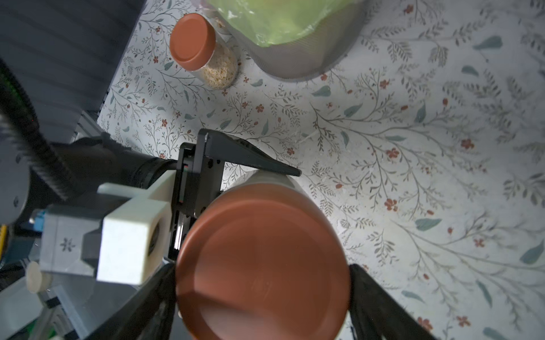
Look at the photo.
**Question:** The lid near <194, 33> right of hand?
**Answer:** no

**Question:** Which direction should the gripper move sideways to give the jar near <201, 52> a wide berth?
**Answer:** right

